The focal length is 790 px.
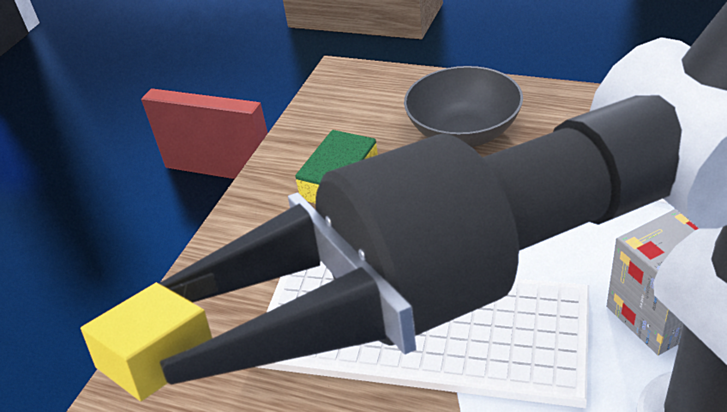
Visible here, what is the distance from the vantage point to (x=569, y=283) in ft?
2.452

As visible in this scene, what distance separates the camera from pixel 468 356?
69.5 centimetres

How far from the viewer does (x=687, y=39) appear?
2610 millimetres

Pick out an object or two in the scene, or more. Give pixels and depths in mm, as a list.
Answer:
- block (144, 337): 298 mm
- bowl (464, 103): 992 mm

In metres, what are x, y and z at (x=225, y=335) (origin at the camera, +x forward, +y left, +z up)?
(0.298, 0.052, -0.049)

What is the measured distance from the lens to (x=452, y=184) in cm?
32.4

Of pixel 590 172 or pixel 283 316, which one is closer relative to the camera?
pixel 283 316

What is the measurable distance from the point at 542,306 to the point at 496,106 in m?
0.326

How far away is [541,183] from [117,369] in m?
0.195

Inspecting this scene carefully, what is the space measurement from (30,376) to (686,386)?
166.8 centimetres

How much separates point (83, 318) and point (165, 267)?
0.239 meters

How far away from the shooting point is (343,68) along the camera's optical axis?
3.623 feet

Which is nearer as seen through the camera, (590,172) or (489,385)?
(590,172)

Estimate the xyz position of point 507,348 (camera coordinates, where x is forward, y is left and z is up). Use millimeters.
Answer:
(696, -127, -126)

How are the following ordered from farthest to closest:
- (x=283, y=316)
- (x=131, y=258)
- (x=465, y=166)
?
(x=131, y=258) → (x=465, y=166) → (x=283, y=316)

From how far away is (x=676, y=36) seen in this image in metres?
2.629

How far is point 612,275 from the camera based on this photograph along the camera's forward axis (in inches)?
27.87

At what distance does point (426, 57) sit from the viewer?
270.3 centimetres
